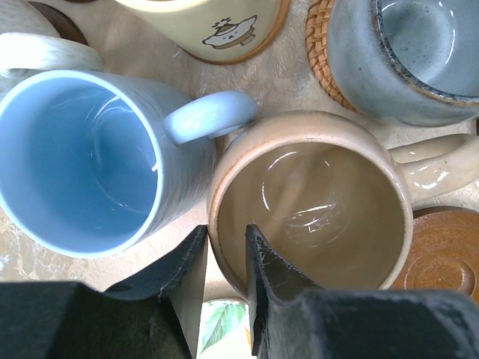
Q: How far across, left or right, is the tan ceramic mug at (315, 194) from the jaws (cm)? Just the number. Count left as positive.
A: -5.7
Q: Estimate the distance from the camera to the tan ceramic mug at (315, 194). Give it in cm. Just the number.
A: 19.7
